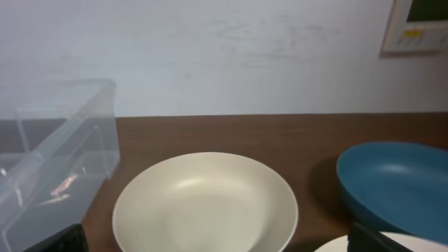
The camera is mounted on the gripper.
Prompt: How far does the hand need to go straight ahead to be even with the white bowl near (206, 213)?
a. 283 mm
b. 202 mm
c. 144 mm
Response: b

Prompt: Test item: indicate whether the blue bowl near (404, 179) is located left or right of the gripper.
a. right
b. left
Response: a

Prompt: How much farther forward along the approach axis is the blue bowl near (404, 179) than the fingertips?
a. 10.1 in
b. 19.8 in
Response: a

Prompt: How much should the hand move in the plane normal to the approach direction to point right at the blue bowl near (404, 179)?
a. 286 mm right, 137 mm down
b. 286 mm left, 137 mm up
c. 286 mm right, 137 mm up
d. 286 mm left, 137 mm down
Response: a

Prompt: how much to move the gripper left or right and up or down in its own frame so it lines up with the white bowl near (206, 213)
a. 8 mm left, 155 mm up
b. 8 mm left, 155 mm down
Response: b

